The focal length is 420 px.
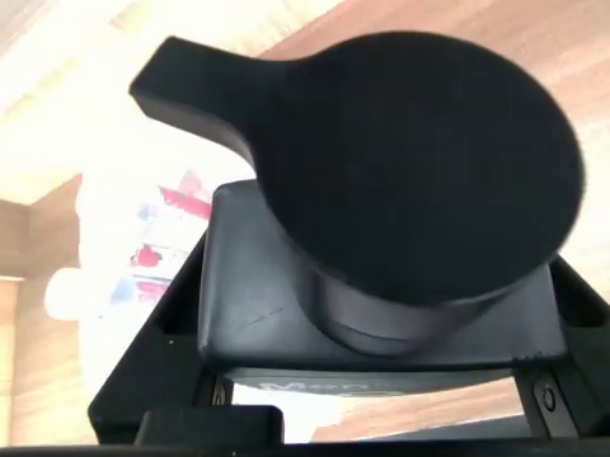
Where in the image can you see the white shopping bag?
(144, 241)

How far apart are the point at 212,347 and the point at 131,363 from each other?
0.058 feet

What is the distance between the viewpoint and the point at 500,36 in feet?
1.170

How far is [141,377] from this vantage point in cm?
7.7

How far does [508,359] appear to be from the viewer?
0.072 metres

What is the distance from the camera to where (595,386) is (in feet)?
0.226

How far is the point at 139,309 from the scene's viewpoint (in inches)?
14.33

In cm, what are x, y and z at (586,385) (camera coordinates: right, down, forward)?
(4.9, 2.8, 7.0)

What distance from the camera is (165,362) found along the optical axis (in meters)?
0.080

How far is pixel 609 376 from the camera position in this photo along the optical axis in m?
0.070

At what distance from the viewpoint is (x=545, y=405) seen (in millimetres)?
81

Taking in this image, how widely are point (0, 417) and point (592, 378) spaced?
0.831m

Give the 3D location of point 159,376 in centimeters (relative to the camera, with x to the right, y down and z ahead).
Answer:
(-2.7, 2.7, 7.8)
